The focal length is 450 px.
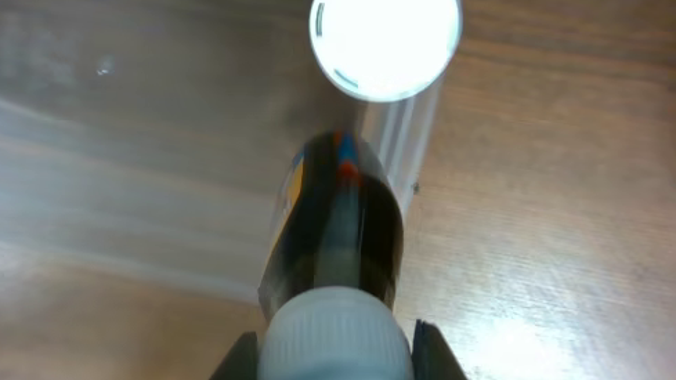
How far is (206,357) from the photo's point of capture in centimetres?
29.2

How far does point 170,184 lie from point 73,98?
0.07m

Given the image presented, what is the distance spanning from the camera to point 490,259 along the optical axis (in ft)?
0.89

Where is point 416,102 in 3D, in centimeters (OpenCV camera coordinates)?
(4.2, -4.8, 24.8)

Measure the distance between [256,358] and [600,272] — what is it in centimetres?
25.9

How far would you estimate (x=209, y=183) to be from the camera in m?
0.26

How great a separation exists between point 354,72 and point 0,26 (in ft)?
0.79

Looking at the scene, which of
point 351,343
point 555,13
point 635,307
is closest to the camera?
point 351,343

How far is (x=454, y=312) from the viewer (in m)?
0.28

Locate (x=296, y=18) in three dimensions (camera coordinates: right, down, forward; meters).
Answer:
(-0.022, -0.091, 0.237)

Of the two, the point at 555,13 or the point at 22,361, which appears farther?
the point at 22,361

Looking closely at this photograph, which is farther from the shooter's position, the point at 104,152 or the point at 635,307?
the point at 635,307

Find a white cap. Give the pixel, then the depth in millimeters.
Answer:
(338, 365), 73 millimeters

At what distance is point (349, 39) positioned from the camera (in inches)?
4.25

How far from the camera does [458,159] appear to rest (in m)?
0.26

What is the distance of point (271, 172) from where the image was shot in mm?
259

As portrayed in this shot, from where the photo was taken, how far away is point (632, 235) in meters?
0.27

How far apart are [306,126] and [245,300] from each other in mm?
117
